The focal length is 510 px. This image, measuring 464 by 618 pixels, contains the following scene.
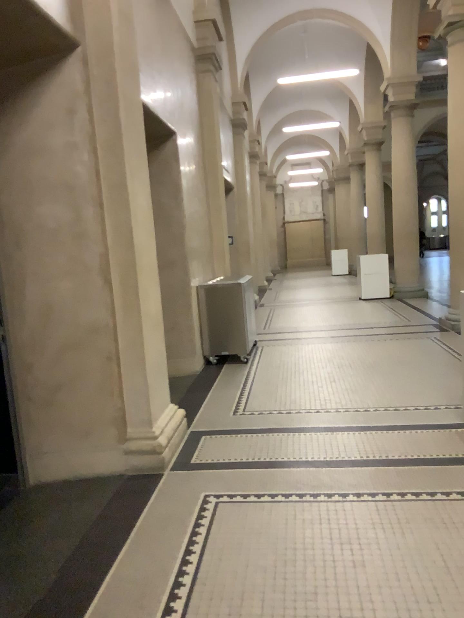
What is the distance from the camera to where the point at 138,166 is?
337 centimetres

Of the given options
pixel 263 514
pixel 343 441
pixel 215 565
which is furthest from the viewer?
pixel 343 441

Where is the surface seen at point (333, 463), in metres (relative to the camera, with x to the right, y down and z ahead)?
(0.65, 1.01, 3.28)

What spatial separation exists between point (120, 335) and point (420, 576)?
2176 millimetres

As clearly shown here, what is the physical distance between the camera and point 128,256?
3.33 metres

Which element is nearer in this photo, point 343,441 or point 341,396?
point 343,441

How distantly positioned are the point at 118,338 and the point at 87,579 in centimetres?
148

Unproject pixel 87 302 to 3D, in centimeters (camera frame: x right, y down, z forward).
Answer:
(-94, -3, 327)

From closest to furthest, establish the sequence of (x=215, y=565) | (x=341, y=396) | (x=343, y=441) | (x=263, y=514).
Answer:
(x=215, y=565), (x=263, y=514), (x=343, y=441), (x=341, y=396)

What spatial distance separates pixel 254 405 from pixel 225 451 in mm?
978

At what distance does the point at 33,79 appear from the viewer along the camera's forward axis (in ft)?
10.1

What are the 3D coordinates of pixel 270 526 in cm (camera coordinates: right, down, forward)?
(19, 113, 262)

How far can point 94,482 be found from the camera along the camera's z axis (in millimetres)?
3271

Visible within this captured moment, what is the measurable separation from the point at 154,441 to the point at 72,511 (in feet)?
2.43

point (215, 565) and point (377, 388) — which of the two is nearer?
point (215, 565)

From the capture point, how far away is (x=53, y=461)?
334 cm

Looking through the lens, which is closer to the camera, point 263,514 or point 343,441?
point 263,514

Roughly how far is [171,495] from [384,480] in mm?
1263

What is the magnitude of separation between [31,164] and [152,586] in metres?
2.46

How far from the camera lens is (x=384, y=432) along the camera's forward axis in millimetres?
3723

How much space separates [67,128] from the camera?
315cm

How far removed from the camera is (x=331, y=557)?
2.32 meters

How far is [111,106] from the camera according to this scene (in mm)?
3291
